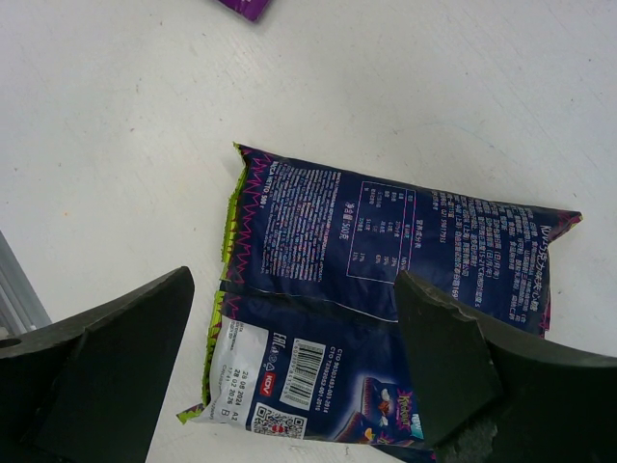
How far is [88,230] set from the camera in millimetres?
292

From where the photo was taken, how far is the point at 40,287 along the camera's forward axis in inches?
11.49

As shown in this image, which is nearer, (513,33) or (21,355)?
(21,355)

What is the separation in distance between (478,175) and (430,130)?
0.047m

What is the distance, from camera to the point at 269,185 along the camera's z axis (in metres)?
0.240

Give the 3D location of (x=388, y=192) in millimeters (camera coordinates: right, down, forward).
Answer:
(50, -28, 235)

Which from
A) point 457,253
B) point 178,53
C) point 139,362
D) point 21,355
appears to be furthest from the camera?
point 178,53

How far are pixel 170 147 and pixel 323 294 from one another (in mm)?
171

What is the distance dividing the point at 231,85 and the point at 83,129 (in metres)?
0.125

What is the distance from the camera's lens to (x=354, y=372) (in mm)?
210

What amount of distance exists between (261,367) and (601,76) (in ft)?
0.998

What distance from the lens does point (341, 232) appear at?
22.3 cm

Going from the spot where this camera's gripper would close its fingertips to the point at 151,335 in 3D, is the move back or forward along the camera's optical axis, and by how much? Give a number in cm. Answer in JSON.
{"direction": "back", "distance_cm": 3.9}

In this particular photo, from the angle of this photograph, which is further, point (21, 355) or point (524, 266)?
point (524, 266)

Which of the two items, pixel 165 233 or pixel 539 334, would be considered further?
pixel 165 233

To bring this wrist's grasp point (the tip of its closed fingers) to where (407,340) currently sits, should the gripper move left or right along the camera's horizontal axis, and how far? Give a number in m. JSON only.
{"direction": "right", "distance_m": 0.041}

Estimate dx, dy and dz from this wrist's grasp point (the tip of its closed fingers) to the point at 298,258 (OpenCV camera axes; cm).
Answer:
(0.0, -0.4, 7.5)

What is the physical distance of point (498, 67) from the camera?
0.891 ft

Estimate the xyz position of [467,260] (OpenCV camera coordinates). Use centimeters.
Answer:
(8.9, 1.3, 21.3)

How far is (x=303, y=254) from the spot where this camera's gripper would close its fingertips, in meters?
0.075

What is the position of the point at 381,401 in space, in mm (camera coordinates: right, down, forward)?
(40, 90, 207)

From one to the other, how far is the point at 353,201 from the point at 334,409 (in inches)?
4.75

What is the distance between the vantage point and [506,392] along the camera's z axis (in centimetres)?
6.8

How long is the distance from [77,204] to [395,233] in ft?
0.804

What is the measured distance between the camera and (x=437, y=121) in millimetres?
273

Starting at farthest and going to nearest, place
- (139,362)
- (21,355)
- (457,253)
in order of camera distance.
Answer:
1. (457,253)
2. (139,362)
3. (21,355)

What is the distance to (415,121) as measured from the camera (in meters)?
0.275
